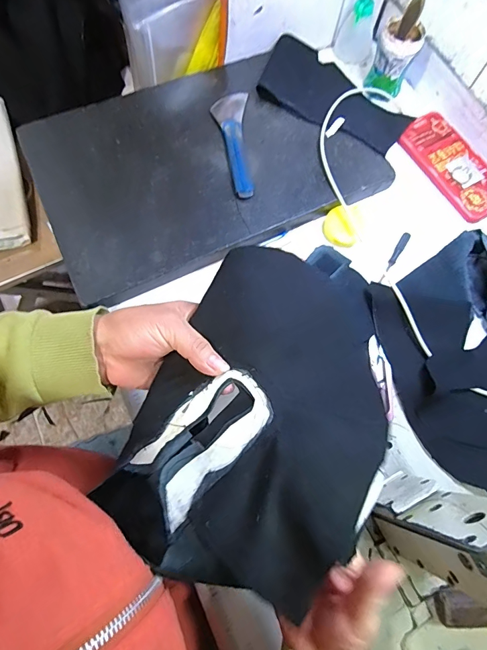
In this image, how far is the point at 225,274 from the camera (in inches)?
10.93

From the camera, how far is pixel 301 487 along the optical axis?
23.9cm

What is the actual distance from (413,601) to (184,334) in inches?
12.45

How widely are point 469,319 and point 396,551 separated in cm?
25.2

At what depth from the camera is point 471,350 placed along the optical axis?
42.2cm

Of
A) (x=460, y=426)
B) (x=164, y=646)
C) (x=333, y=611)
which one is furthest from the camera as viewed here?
(x=460, y=426)

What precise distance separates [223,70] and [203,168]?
0.572ft

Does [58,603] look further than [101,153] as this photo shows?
No

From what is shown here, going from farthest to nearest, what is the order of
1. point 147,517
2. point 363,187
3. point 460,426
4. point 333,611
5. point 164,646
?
point 363,187 → point 460,426 → point 147,517 → point 333,611 → point 164,646

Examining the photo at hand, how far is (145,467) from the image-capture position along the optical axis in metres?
0.270

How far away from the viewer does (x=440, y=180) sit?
19.21 inches

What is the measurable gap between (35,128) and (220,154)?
0.755 feet

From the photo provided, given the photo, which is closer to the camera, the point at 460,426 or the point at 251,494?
the point at 251,494

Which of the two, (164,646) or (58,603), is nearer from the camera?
(58,603)

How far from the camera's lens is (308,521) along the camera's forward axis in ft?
0.760

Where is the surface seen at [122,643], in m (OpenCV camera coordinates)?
(-0.060, 0.157, 0.189)

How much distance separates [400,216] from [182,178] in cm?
27.0

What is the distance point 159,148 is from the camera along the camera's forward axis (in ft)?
1.536

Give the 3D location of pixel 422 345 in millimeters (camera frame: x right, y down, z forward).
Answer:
(194, 22, 414)

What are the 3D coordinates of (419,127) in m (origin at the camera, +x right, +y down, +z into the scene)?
(0.236, -0.265, 0.514)

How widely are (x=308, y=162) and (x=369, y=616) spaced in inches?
17.42

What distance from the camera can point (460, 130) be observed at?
1.701 feet

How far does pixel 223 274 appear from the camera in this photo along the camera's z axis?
27.8 cm
